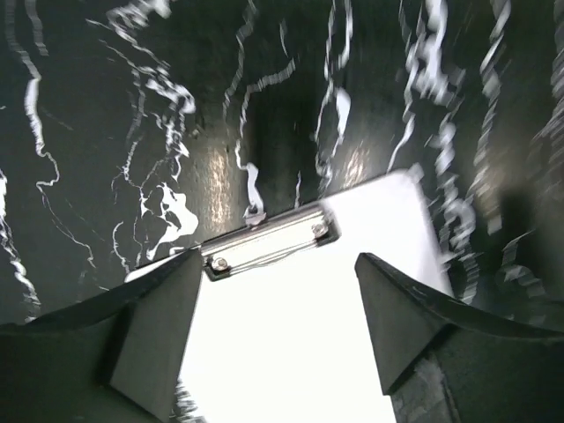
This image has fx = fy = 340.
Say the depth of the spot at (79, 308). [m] 0.080
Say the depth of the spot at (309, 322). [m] 0.262
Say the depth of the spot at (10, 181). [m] 0.233
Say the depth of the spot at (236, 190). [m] 0.232
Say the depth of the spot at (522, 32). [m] 0.202
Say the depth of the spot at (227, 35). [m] 0.205
